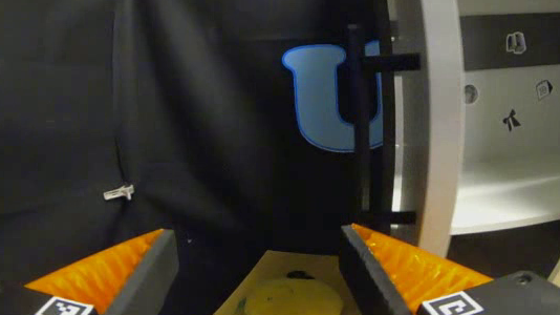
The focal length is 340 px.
Q1. Is the white shelves seen at <513, 196> less than 0.25 m away from where the picture was taken? (Y/N)
A1. N

Q2. How far does the white shelves seen at <513, 196> sit from the point at <228, 48> in meters?
A2. Straight line: 0.779 m.

Q3. Give the depth of the point at <78, 174> relative to the camera. [meters]
A3. Maybe 0.739 m.

Q4. From this vantage point, how far off is the point at <155, 197> in meters?
A4. The point at <155, 197> sits about 0.968 m away.

Q5. How far back from the lens is the point at <89, 106> in meters?
A5. Somewhere near 0.762 m.

Q6. So how far away from us is the point at <228, 48> in this picture in meters?
A6. It's about 0.851 m away.

Q7. which of the point at <493, 28> and the point at <250, 180> does the camera see from farther away
A7. The point at <250, 180>.

